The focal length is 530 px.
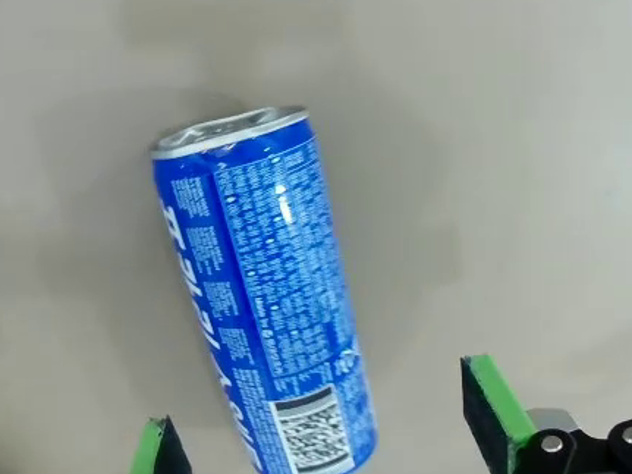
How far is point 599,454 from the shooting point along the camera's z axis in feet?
0.305

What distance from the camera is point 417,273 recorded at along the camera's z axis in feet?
0.704

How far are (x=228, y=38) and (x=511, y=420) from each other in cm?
14.3

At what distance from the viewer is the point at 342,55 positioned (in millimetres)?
178

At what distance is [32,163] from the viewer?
0.165 meters

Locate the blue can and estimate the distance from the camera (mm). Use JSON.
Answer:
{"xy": [264, 319], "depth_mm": 153}

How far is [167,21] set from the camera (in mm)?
162

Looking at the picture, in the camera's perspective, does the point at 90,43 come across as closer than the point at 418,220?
Yes

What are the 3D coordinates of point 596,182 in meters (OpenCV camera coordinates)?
(0.129, -0.025, 0.220)

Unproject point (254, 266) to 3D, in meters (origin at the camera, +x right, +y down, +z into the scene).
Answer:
(-0.017, 0.008, 0.147)

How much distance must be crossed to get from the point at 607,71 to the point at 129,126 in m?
0.198

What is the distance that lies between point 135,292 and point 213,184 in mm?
75

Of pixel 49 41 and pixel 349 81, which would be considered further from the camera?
pixel 349 81

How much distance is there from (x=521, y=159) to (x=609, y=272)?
88 mm

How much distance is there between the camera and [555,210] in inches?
8.61

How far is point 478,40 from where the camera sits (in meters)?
0.185

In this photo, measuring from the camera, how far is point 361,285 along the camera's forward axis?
21.1 cm

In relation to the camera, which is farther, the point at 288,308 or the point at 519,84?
the point at 519,84
